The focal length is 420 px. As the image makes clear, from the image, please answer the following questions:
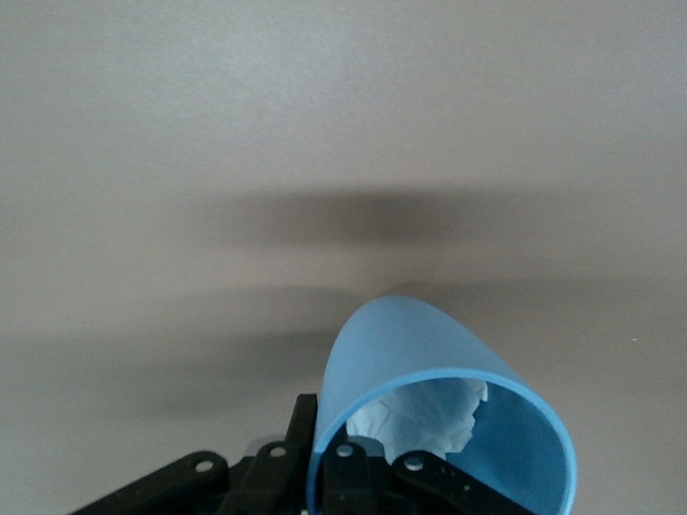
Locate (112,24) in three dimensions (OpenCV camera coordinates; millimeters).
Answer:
(-105, -107, 185)

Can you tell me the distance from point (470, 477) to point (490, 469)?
0.083 meters

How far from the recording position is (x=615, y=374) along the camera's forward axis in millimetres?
264

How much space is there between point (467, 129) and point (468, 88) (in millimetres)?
19

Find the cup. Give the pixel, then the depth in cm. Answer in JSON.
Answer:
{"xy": [419, 348], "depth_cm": 14.7}

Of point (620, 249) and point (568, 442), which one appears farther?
point (620, 249)

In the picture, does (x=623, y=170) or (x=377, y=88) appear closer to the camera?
(x=377, y=88)

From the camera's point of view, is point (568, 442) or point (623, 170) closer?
point (568, 442)

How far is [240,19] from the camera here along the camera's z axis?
0.614ft

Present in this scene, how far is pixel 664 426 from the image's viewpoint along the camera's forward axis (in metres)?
0.280

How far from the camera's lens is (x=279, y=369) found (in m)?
0.248

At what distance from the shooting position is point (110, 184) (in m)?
0.207

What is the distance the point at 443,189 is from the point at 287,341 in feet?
0.402

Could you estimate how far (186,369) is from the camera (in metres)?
0.244

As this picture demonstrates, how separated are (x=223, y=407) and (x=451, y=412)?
0.140 meters

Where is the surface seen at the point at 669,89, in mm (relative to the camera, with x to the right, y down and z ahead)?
(162, -87, 208)

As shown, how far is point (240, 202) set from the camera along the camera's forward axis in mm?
214

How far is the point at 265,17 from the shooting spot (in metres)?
0.187
